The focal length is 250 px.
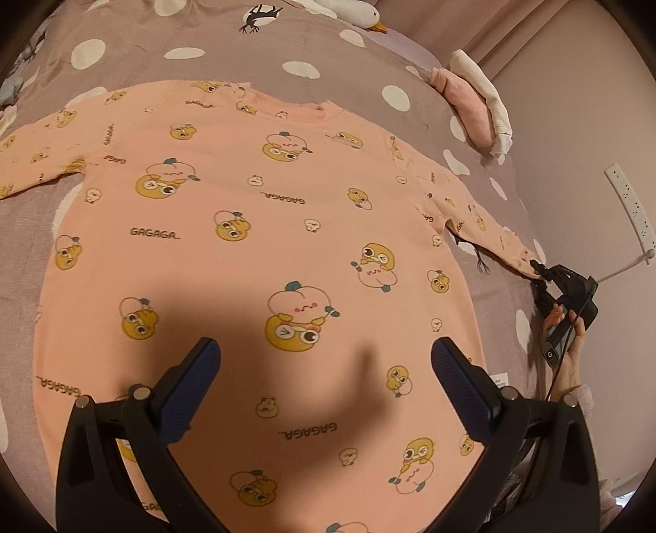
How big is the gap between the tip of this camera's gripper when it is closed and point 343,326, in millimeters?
31

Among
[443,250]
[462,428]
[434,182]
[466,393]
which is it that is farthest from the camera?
[434,182]

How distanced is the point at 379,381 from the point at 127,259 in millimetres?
178

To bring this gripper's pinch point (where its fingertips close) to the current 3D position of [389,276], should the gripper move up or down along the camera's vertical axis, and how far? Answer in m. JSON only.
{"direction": "up", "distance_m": 0.028}

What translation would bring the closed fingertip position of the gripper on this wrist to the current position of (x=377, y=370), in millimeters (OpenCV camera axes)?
(33, 34, 27)

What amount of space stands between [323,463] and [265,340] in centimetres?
8.2

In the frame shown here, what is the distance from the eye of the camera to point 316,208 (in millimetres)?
194

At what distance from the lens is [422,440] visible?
14.7 cm

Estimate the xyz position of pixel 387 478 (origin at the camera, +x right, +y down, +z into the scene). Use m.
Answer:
(0.039, 0.142, 0.122)

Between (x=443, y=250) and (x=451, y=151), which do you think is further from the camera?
(x=451, y=151)

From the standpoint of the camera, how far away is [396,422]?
0.15m

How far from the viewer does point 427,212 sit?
0.25 m

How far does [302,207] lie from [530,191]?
3.799 feet

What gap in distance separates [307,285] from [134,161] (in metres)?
0.17

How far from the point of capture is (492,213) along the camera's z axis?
1.273 ft

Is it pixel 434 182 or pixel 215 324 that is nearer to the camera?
pixel 215 324

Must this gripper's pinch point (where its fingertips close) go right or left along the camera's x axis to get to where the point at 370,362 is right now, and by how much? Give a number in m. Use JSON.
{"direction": "right", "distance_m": 0.027}

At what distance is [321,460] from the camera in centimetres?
11.4

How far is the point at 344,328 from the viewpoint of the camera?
0.16 m

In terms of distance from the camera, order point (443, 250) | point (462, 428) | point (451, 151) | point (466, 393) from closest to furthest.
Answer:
1. point (466, 393)
2. point (462, 428)
3. point (443, 250)
4. point (451, 151)

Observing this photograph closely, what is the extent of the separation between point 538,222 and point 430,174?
89.3 centimetres

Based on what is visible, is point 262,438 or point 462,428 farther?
point 462,428

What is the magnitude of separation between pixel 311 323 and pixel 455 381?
0.303 feet

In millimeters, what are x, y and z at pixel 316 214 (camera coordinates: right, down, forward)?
(-10, -41, 191)

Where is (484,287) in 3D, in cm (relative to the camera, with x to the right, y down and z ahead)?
(18.9, 2.4, 26.5)

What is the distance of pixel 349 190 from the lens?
0.716 ft

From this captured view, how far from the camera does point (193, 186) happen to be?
0.506 ft
